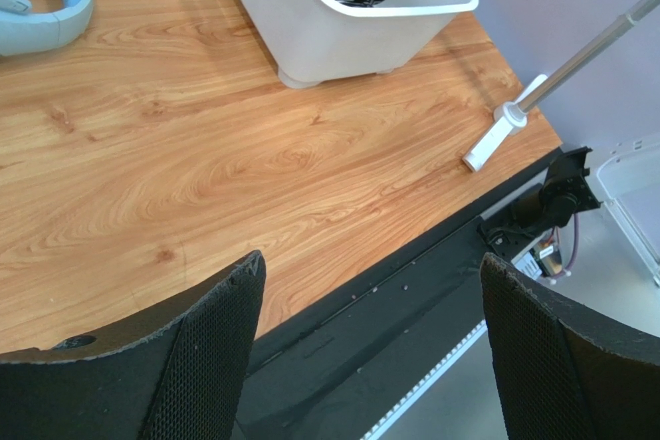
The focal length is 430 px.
the white bin at pixel 331,40 forward separation from the jaw tips along the gripper's axis: 37.6 cm
the white bin at pixel 331,40 side relative to gripper (left/right): Left
